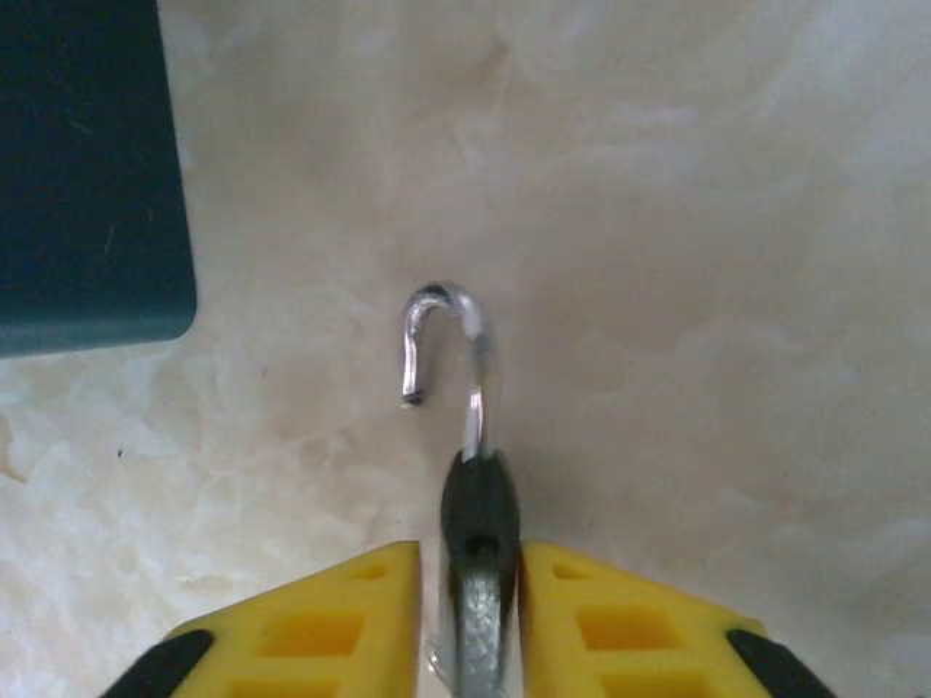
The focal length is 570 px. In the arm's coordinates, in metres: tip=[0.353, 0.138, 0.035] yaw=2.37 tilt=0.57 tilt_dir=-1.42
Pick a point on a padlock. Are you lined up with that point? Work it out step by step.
Padlock: at (480, 560)
Spot straight below the gripper: (469, 571)
Error right in the image: about 0.005 m
Error up in the image: about 0.006 m
Image right, in the arm's axes = (cos(yaw), sin(yaw)) = (cos(2.37), sin(2.37)) = (-0.717, 0.697)
Image up, in the arm's axes = (-sin(yaw), cos(yaw)) = (-0.697, -0.717)
Move = error right * image right + error up * image up = 0.005 * (-0.717, 0.697) + 0.006 * (-0.697, -0.717) = (-0.008, -0.001) m
Target = tip + move = (0.353, 0.138) + (-0.008, -0.001) = (0.345, 0.137) m
Length of the move = sqrt((-0.008)^2 + (-0.001)^2) = 0.008 m
Lined up (within 0.02 m)? 0.008 < 0.02, so yes
